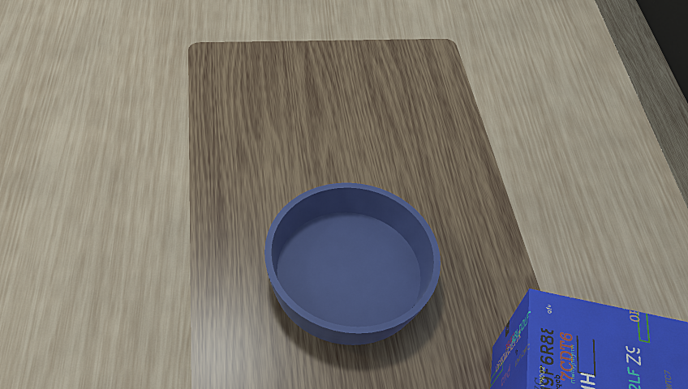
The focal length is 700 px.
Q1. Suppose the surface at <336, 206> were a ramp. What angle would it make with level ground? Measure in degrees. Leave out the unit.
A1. 78

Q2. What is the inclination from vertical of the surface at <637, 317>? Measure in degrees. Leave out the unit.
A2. 90

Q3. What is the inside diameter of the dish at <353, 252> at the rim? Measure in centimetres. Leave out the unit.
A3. 11

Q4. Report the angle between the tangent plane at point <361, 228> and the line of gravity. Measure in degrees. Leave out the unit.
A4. 90

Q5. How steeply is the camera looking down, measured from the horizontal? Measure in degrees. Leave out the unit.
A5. 53

